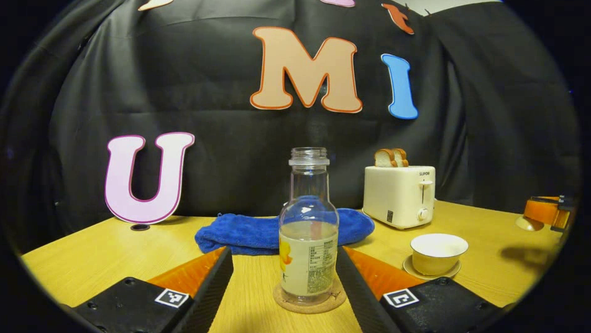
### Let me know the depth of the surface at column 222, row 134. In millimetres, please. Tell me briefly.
Roughly 518 millimeters from the viewpoint.

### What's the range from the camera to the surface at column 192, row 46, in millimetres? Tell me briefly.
Approximately 469 millimeters.

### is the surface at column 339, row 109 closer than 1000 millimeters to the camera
yes

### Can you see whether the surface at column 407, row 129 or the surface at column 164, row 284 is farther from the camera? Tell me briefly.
The more distant is the surface at column 407, row 129.

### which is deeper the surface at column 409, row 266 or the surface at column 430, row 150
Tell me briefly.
It's the surface at column 430, row 150.

